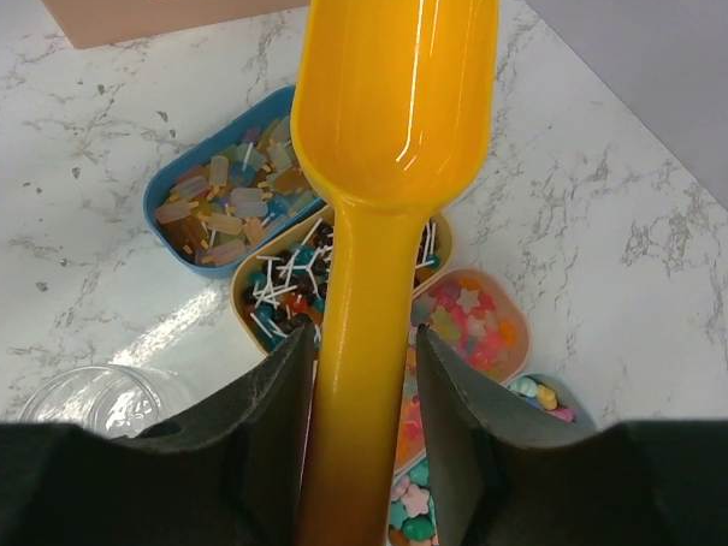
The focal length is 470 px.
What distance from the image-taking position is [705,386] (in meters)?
0.440

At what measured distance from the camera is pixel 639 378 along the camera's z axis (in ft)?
1.424

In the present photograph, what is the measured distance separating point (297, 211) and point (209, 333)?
12.9cm

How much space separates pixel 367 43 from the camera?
14.8 cm

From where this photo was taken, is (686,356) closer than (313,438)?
No

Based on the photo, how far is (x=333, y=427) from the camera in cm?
11.8

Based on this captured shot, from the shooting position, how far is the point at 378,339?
12.1 centimetres

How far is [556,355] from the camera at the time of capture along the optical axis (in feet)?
1.411

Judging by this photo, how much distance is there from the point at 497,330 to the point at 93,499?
402 mm

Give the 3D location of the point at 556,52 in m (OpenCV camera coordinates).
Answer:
(0.211, -0.242, 0.511)

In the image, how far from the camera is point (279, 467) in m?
0.091

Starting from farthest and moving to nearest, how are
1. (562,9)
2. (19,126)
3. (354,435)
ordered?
(562,9), (19,126), (354,435)

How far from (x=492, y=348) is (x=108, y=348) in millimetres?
323

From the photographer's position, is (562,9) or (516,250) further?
(562,9)

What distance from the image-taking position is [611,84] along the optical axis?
19.85 inches

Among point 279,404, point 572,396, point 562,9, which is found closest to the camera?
point 279,404

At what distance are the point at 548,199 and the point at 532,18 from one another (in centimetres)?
21.5

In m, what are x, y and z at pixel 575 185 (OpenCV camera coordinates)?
(0.215, -0.089, 0.474)

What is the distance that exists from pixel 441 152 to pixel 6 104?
460 millimetres

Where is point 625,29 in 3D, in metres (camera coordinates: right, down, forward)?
(0.256, -0.239, 0.455)

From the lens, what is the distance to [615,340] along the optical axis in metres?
0.440

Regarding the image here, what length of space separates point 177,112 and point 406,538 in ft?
1.382
